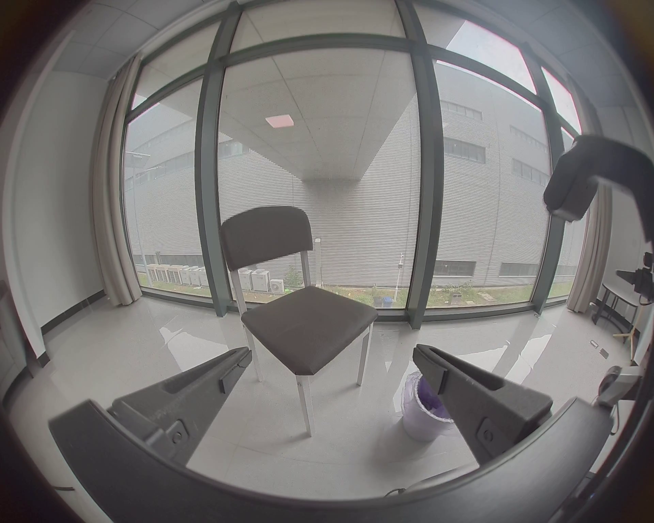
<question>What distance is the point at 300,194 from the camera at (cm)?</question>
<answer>104.2</answer>
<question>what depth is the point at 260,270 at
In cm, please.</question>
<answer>124.9</answer>
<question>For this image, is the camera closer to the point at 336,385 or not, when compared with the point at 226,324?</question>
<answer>Yes.</answer>
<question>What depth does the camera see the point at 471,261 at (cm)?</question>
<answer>105.5</answer>
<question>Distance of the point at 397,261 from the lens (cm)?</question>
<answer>111.9</answer>
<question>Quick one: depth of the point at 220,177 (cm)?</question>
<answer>103.0</answer>
